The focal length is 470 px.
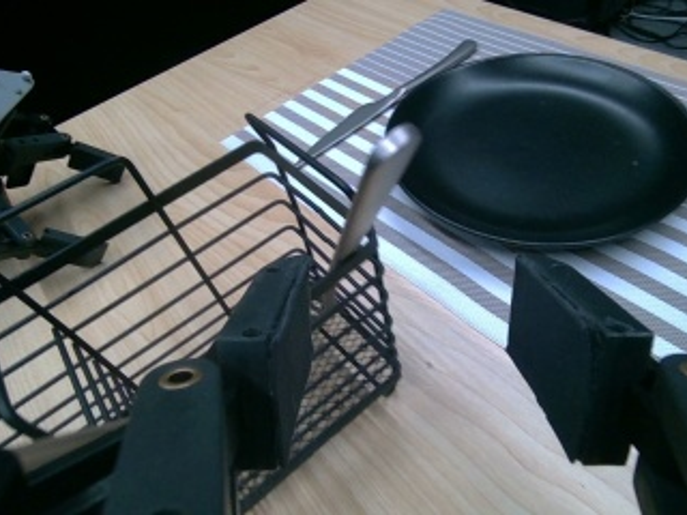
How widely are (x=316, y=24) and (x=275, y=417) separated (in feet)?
1.797

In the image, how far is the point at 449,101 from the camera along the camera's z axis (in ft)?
1.240

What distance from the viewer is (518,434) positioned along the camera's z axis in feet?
0.738

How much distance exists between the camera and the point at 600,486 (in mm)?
205

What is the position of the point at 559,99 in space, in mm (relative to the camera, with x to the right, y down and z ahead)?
(173, -127, 362)

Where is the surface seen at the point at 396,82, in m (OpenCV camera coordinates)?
(0.050, -0.165, 0.437)

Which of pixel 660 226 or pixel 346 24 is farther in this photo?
pixel 346 24

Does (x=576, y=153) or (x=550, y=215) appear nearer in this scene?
(x=550, y=215)

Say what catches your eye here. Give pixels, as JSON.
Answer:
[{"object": "handle", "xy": [374, 189]}]

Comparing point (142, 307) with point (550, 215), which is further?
point (142, 307)

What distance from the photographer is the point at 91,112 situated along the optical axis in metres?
0.493

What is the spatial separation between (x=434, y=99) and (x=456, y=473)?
280mm

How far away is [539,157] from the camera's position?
0.330 m

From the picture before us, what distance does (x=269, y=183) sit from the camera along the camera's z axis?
1.232 ft

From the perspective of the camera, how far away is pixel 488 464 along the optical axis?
21.9cm

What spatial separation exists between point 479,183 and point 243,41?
1.174 feet

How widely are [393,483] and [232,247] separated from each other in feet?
0.633

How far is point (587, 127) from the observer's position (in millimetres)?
339
